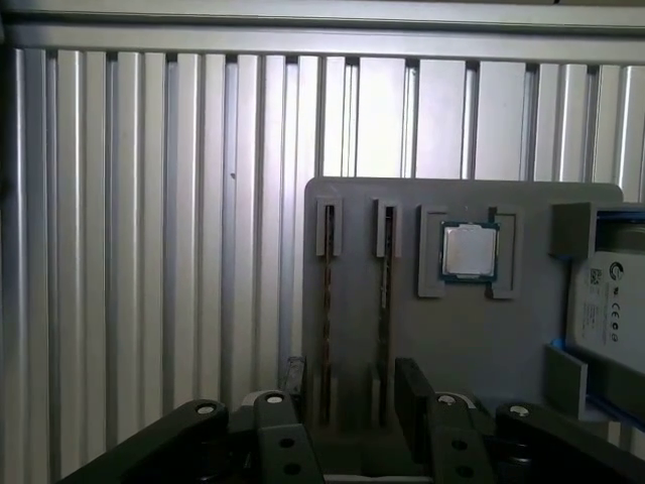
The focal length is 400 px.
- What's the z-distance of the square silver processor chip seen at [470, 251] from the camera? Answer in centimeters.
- 24.5cm.
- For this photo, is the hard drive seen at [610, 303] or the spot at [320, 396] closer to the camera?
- The hard drive seen at [610, 303].
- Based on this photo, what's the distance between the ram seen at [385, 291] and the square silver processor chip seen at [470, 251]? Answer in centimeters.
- 5.8cm.
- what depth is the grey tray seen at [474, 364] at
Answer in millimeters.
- 262mm.
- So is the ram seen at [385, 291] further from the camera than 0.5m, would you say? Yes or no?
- No.
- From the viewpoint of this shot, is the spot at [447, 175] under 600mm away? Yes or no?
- Yes.
